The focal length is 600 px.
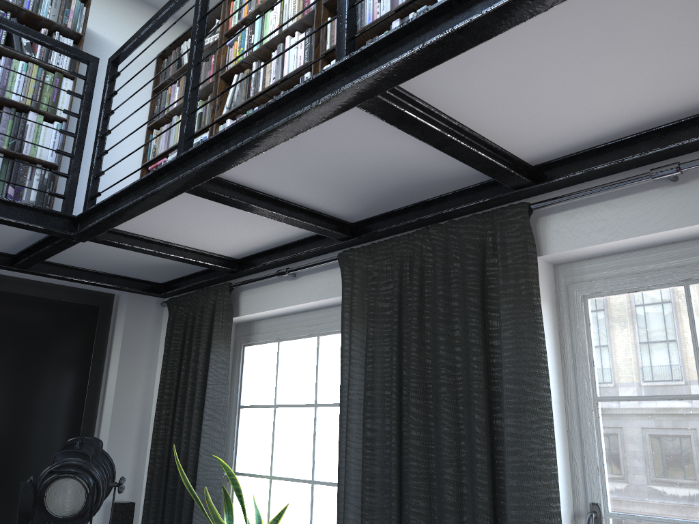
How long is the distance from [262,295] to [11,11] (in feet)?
7.12

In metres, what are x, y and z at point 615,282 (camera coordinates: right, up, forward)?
(0.87, -0.15, 1.98)

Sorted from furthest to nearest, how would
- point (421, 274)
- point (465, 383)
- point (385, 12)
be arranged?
point (385, 12)
point (421, 274)
point (465, 383)

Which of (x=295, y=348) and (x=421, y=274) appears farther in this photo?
(x=295, y=348)

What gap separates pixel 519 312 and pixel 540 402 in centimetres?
28

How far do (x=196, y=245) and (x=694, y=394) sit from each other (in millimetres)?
2258

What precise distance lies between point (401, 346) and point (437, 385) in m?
0.24

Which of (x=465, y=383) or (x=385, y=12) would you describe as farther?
(x=385, y=12)

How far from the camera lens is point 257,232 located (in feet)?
9.35

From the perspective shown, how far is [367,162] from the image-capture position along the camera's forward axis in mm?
2088

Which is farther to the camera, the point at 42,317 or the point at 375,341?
the point at 42,317

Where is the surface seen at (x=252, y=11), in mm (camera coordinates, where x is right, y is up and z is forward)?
(-554, 1292, 3447)

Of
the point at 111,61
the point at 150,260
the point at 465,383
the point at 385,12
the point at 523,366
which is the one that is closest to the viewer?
the point at 523,366

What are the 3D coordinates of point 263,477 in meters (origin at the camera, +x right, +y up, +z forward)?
(-0.43, -1.21, 3.04)

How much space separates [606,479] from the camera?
6.16 feet

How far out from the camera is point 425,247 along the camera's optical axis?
233 centimetres

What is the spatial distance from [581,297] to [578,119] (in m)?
0.63

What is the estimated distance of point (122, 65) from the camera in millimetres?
4117

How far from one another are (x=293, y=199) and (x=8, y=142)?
1.84 meters

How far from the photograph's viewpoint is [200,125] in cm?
361

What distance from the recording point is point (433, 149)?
1.98 meters

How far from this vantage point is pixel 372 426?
2281 mm

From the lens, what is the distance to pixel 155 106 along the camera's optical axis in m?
4.20
